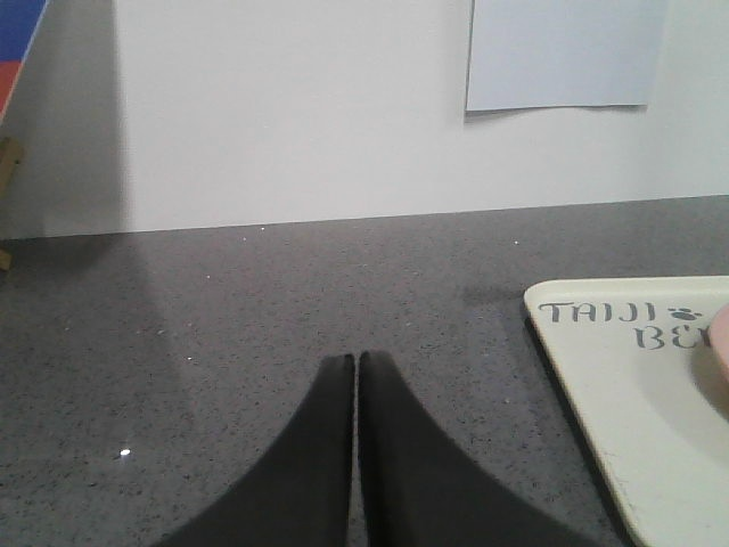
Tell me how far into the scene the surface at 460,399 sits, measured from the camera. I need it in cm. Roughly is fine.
about 32 cm

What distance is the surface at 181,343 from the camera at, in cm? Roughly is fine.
about 40 cm

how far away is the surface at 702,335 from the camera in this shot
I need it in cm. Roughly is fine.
about 37 cm

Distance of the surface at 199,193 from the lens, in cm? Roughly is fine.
about 64 cm

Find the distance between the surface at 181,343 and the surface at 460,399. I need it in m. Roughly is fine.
about 0.20 m

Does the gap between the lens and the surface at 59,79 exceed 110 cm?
no

